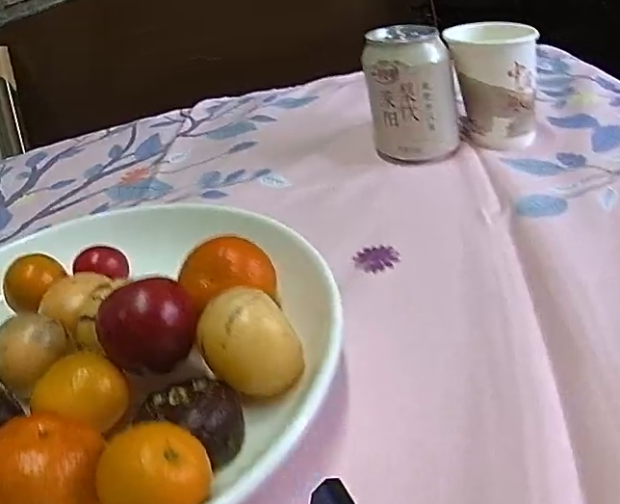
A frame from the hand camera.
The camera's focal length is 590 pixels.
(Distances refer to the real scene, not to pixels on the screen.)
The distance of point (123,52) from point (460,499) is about 112 cm.
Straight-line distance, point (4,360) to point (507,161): 34 cm.
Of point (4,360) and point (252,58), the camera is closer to point (4,360).
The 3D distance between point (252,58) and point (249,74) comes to 3 cm.
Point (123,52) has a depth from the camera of 111 cm.
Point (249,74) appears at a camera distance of 114 cm.
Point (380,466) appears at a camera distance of 21 cm.
